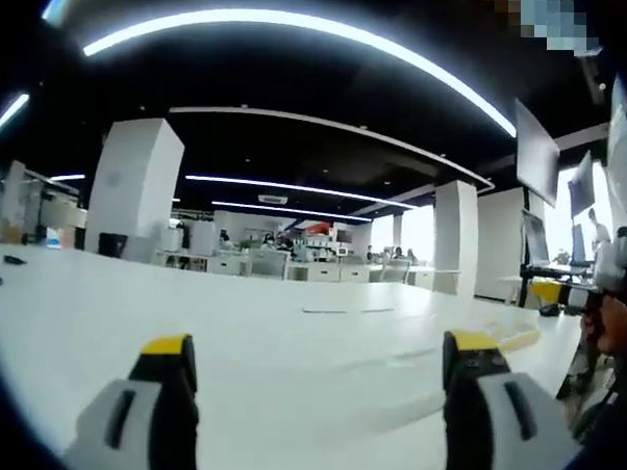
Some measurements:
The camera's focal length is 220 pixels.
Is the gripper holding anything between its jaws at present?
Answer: No, the gripper's jaws are open and nothing is held between them.
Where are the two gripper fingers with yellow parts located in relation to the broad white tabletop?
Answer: Above the near part of the tabletop
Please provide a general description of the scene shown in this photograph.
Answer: The photograph shows a spacious, open-plan office viewed through a wide-angle lens, with a broad white surface in the foreground. The dark ceiling carries long strips of bright lighting, and white pillars stand on either side of the room. Desks and several people can be seen in the background, and monitors are mounted on the right.
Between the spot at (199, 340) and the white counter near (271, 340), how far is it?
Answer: 0.13 m.
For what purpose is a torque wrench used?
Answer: A torque wrench is used to tighten nuts and bolts to a specified torque.
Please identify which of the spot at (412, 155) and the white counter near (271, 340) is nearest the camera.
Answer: The white counter near (271, 340).
